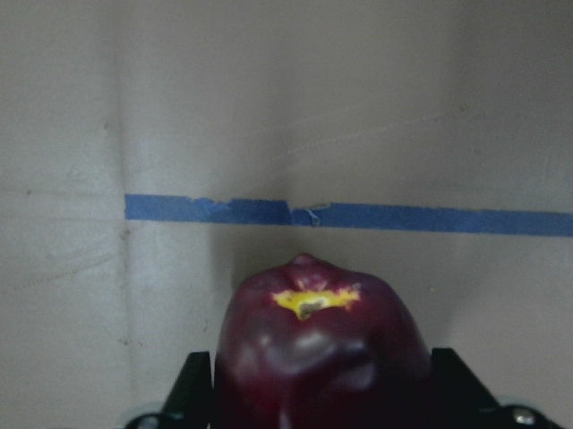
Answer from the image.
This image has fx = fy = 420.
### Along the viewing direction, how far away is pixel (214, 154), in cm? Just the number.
14.8

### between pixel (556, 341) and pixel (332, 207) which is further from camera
pixel (556, 341)

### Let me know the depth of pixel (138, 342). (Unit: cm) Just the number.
17.1

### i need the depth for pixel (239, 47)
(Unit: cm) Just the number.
13.7

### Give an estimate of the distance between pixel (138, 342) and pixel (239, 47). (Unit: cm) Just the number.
12.2

